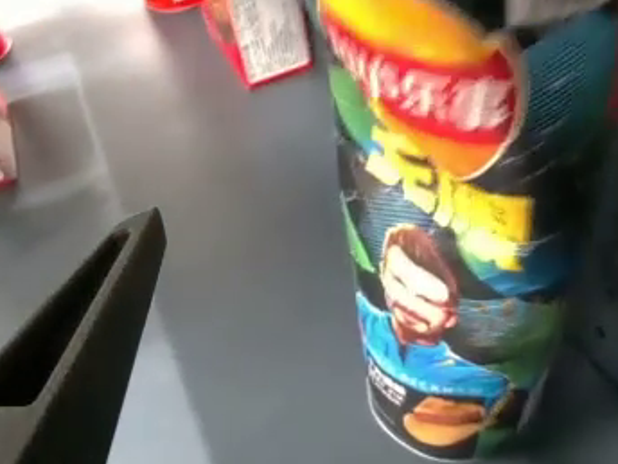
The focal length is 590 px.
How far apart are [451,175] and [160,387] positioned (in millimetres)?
204

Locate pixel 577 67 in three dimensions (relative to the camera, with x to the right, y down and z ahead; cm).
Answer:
(4.6, -2.8, 9.8)

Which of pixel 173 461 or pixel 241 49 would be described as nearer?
pixel 173 461

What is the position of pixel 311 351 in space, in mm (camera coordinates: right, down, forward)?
(2, 57, 280)

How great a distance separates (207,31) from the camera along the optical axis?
0.486m

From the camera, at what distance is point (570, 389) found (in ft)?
0.804

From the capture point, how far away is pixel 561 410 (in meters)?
0.240

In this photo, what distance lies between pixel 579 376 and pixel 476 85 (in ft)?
0.640

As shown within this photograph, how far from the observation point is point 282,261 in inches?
12.67

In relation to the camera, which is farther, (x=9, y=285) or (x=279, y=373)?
(x=9, y=285)

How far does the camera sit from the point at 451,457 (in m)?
0.214

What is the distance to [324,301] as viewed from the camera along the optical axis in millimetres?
300

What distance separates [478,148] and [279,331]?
197 mm

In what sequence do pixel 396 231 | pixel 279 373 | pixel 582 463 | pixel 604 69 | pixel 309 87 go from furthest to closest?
pixel 309 87 → pixel 279 373 → pixel 582 463 → pixel 396 231 → pixel 604 69

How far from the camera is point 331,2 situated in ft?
0.348

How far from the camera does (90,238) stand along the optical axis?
35.1cm

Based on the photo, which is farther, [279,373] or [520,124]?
[279,373]

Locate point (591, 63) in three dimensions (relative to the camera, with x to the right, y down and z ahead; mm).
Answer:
(49, -29, 99)

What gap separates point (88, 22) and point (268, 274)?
34.3cm

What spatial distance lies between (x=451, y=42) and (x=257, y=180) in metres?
0.276

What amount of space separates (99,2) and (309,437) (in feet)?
1.537

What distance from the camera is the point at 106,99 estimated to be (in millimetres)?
442

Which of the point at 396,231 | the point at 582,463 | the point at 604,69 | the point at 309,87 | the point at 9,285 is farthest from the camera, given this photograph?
the point at 309,87
